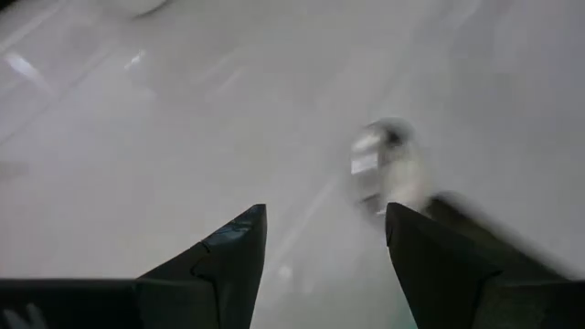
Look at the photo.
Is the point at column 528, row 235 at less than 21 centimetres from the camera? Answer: Yep
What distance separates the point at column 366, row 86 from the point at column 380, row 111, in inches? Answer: 0.9 inches
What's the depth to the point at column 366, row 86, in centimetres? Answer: 20.2 centimetres
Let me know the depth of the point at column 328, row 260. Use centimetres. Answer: 15.9 centimetres
